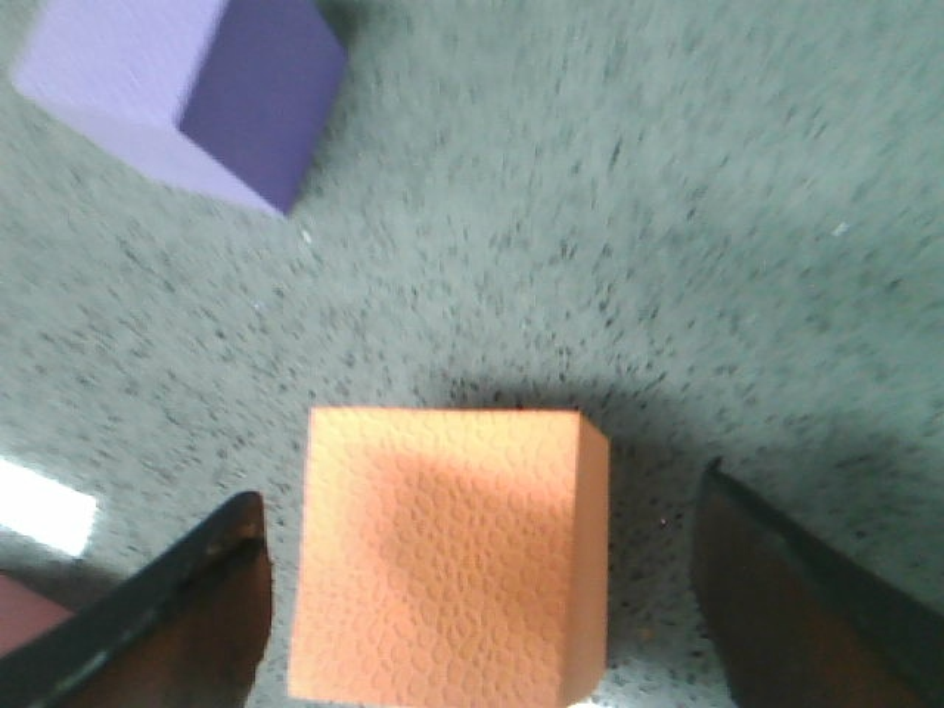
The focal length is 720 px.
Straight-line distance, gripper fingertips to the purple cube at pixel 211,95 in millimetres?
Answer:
143 mm
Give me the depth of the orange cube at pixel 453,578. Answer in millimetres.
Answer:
146 mm
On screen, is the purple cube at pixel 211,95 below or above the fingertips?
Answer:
Above
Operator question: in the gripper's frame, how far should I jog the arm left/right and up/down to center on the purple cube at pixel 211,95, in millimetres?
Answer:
Left by 72 mm and up by 63 mm
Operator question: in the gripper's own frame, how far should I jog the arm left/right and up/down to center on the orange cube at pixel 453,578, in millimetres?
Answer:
Left by 6 mm and down by 26 mm
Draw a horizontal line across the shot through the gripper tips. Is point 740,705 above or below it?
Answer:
Below
